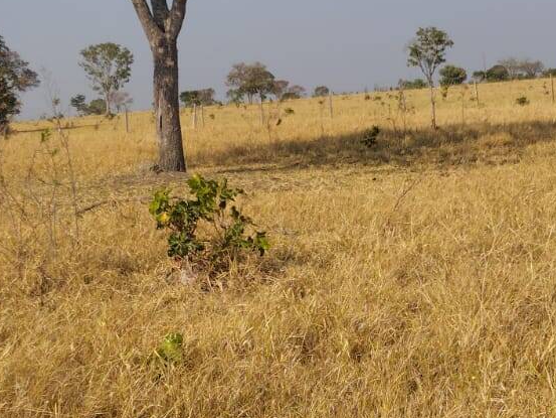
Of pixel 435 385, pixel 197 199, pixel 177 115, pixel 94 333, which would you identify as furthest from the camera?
pixel 177 115

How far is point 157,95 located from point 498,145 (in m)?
6.18

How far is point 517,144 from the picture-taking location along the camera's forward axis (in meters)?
11.6

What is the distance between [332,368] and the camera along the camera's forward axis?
307cm

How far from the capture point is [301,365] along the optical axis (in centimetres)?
317

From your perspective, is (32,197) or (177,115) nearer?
(32,197)

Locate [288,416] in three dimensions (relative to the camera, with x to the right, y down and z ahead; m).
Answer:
(0.06, 0.83, 2.66)

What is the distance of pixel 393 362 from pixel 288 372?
19.4 inches

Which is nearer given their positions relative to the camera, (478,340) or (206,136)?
(478,340)

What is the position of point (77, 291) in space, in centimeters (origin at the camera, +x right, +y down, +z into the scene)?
(-128, 55, 464)

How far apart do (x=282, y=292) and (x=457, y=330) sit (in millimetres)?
1289

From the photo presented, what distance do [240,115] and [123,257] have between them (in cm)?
2962

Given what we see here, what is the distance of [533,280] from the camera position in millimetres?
3820

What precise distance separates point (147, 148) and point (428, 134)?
644 cm

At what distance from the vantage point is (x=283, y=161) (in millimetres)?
12864

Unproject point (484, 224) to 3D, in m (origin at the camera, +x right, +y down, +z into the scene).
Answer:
(1.75, 0.13, 5.41)

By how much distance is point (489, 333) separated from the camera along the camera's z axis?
319 centimetres

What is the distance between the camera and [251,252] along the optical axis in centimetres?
516

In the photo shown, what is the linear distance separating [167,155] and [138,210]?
16.0ft

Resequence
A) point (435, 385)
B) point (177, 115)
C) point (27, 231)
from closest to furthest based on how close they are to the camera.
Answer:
point (435, 385) < point (27, 231) < point (177, 115)

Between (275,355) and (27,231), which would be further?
(27,231)

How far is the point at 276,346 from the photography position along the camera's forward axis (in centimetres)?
335

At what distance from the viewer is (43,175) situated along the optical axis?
1204cm
